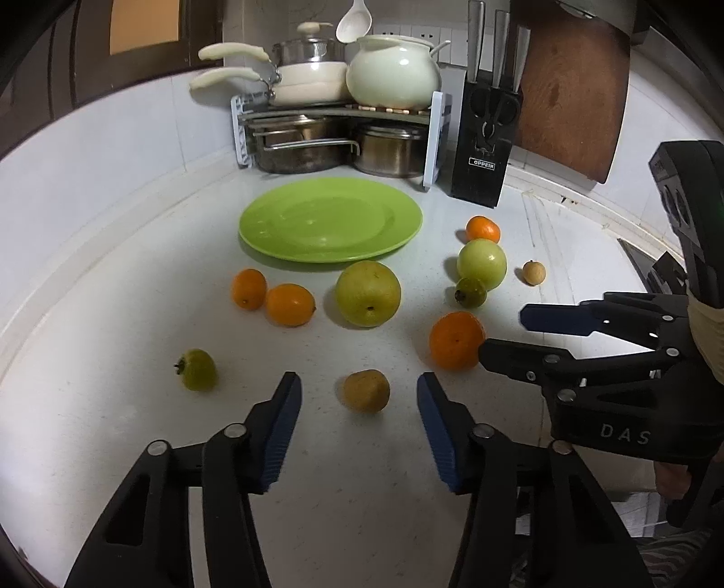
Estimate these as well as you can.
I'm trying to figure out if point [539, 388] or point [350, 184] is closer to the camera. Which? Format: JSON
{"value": "point [539, 388]"}
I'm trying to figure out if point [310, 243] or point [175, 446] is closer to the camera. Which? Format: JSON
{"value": "point [175, 446]"}
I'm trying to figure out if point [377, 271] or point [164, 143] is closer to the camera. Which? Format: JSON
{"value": "point [377, 271]"}
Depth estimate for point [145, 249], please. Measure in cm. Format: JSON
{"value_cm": 30.0}
